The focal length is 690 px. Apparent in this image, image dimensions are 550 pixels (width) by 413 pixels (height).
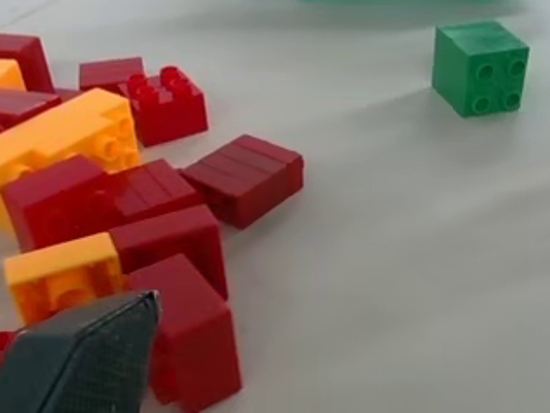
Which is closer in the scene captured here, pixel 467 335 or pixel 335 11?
pixel 467 335

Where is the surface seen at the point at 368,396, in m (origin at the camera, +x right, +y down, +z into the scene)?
(0.026, 0.053, 0.186)

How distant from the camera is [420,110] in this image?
1.124 feet

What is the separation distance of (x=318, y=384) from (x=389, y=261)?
2.47 inches

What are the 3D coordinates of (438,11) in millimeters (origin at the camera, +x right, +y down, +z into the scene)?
(108, -128, 456)

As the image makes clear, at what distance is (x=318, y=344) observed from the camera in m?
0.205

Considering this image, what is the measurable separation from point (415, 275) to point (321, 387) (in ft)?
0.198

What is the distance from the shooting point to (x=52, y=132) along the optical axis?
27.3 cm

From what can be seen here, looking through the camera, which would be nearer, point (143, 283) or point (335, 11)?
point (143, 283)

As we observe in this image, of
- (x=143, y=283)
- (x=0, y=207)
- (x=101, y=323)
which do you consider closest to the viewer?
(x=101, y=323)

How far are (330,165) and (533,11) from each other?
238mm

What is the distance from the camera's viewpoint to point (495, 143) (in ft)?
1.017

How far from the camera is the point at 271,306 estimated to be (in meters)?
0.221

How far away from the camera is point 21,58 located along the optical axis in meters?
0.345

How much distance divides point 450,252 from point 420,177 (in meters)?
0.055

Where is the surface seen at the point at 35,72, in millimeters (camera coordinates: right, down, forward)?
(-115, -64, 352)

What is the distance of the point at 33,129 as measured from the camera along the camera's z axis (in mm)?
274

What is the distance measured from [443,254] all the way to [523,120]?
121 millimetres

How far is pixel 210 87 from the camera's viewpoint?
1.243ft

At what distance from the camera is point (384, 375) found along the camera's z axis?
0.631 ft

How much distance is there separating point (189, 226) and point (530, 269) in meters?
0.117

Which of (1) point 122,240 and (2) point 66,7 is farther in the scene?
(2) point 66,7

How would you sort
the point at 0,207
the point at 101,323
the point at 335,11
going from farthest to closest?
the point at 335,11
the point at 0,207
the point at 101,323
